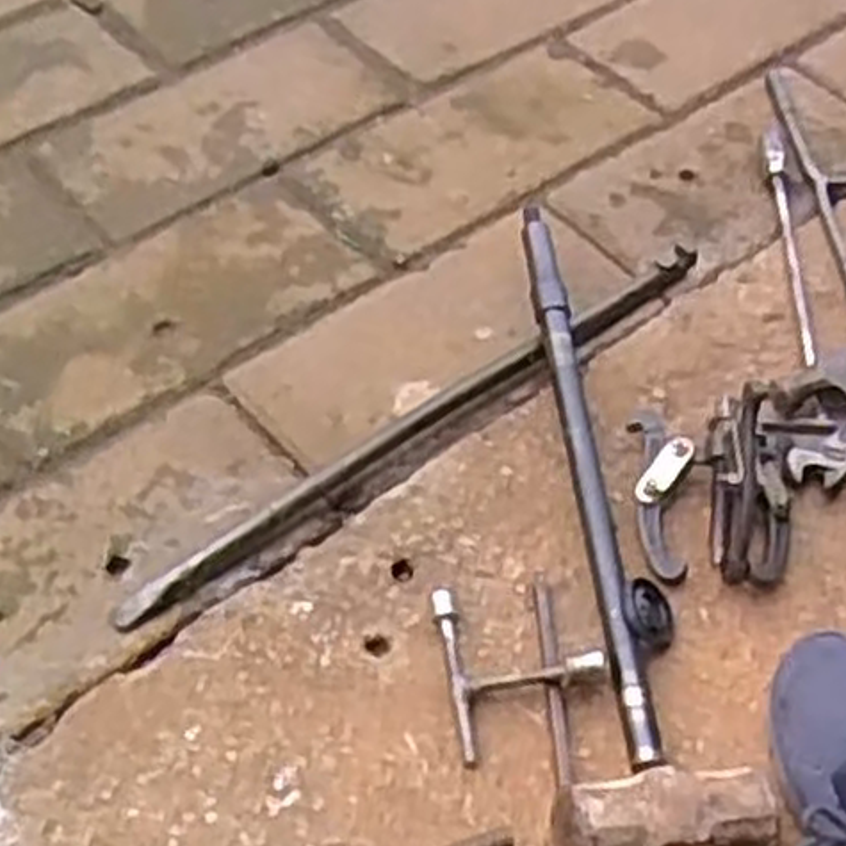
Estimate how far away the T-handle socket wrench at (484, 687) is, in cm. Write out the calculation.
Edges: (431, 592), (604, 682)
True size parallel to the image plane: about 11.0 cm
Size in the image = sqrt((604 - 431)^2 + (682 - 592)^2) = 195 px
Focal length: about 1310 px
Depth = focal length * true size / size in the image = 1310 * 11.0 / 195 = 73.9 cm
